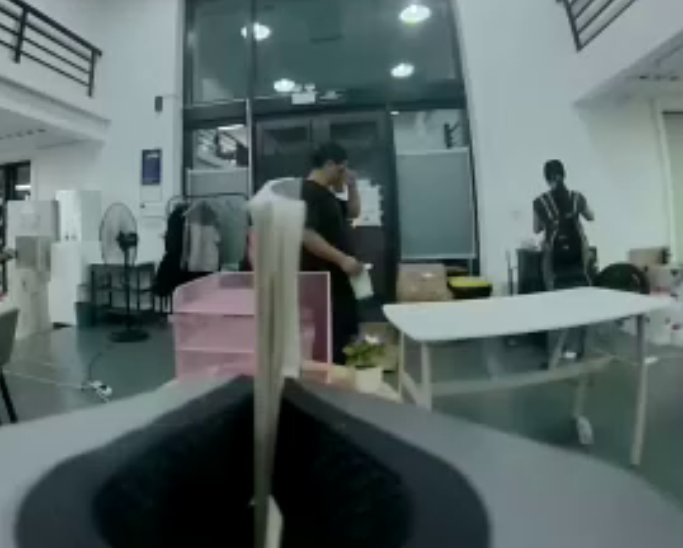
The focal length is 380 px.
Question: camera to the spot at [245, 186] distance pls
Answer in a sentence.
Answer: It's about 14.3 feet away.

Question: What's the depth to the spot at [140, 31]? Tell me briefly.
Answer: Roughly 12.8 feet.

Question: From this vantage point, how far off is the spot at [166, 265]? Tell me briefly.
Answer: 13.6 feet, roughly.

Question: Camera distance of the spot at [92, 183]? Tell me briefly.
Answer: About 13.8 feet from the camera.

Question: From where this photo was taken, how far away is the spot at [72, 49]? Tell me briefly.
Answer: Estimated at 11.0 feet.

